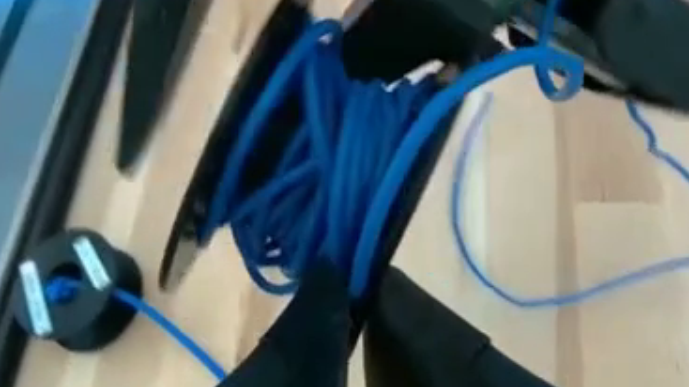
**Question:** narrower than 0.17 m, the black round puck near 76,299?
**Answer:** Yes

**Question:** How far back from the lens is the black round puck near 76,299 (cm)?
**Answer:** Approximately 34.8 cm

